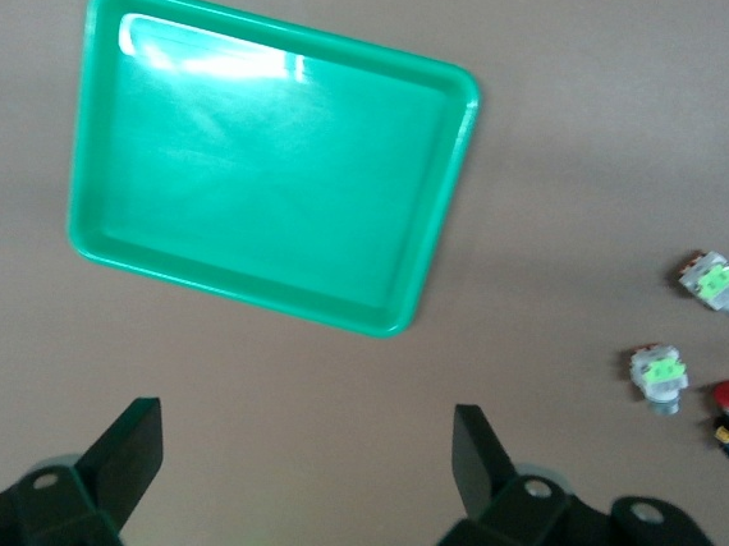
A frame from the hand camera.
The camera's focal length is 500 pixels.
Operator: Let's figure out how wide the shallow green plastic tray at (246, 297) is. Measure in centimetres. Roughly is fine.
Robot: My estimate is 34 centimetres.
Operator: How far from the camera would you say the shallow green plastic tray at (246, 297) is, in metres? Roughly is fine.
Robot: Maybe 0.47 metres.
